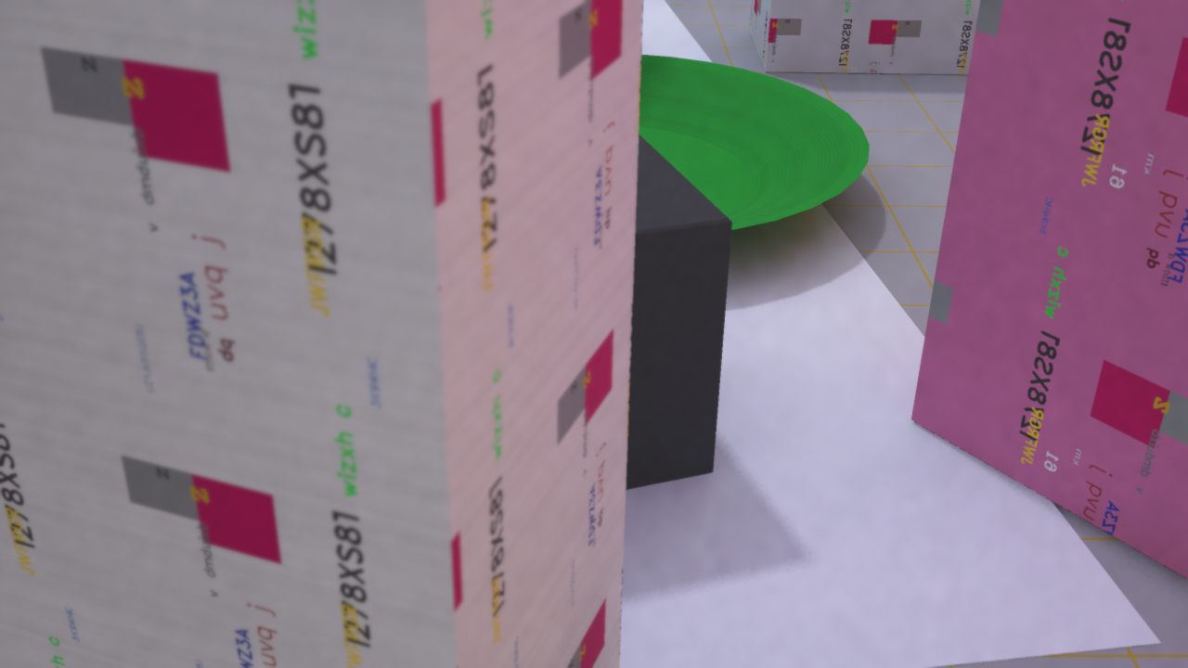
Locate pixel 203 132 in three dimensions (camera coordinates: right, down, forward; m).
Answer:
(-0.042, -0.022, 0.138)

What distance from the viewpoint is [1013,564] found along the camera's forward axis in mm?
275

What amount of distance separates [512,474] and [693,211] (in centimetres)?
11.8

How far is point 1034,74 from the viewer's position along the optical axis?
266 millimetres

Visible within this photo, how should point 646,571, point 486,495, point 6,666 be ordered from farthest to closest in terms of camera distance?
point 646,571
point 6,666
point 486,495

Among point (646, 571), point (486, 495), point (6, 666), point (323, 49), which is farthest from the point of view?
point (646, 571)

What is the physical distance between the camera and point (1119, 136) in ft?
0.834

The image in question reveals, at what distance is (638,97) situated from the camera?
0.188 metres

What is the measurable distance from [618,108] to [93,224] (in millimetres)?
72

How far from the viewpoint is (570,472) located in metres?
0.192

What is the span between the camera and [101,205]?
0.485 feet

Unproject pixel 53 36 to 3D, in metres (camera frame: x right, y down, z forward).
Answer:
(-0.058, -0.032, 0.139)

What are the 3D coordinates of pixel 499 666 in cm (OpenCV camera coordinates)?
(-1.3, 4.6, 17.8)

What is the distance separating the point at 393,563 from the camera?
15.8 centimetres

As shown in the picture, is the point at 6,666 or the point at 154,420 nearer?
the point at 154,420

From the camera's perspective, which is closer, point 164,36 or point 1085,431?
point 164,36

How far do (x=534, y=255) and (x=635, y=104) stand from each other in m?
0.038

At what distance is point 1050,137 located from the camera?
0.267 meters

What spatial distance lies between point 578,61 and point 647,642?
0.132 metres

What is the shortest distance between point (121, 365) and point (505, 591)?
58mm

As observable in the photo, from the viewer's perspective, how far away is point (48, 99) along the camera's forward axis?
143 millimetres

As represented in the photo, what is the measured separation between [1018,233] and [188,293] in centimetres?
19.2
